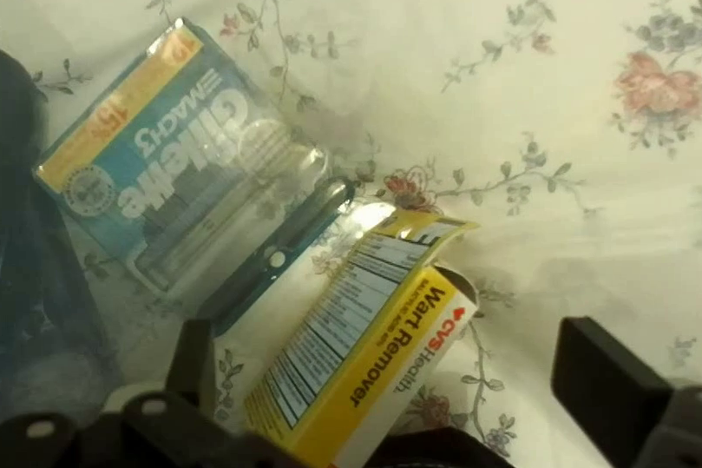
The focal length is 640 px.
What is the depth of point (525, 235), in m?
0.29
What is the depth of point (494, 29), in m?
0.29
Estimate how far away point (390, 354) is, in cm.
21.7
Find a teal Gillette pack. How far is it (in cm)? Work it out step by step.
Position in the image: (182, 171)
Edge pixels: (104, 91), (281, 267)
Size in pixels = sqrt((281 - 104)^2 + (267 - 91)^2) = 250 px
True size ≈ 11.0 cm
Distance = focal length * true size / size in pixels = 640 * 11.0 / 250 = 28.2 cm
